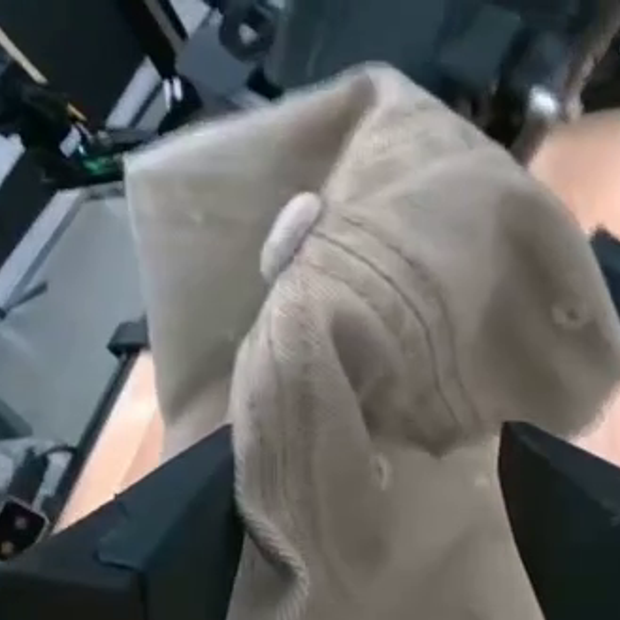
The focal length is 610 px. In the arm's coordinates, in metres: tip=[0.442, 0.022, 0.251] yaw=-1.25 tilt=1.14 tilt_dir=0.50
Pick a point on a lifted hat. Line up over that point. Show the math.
Lifted hat: pixel (364, 340)
Spot straight below the gripper: (371, 446)
Gap right in the picture ≈ 0.005 m
Gap up in the picture ≈ 0.007 m
Picture right, in the arm's axes = (cos(yaw), sin(yaw)) = (cos(-1.25), sin(-1.25)) = (0.315, -0.949)
Picture up, in the arm's axes = (-sin(yaw), cos(yaw)) = (0.949, 0.315)
Move = gap right × picture right + gap up × picture up = 0.005 × (0.315, -0.949) + 0.007 × (0.949, 0.315) = (0.008, -0.003) m
Target = tip + move = (0.442, 0.022) + (0.008, -0.003) = (0.450, 0.019) m
Length of the move = √(0.008² + (-0.003)²) = 0.009 m
Lined up before the move (within 0.02 m)? 0.009 < 0.02, so yes
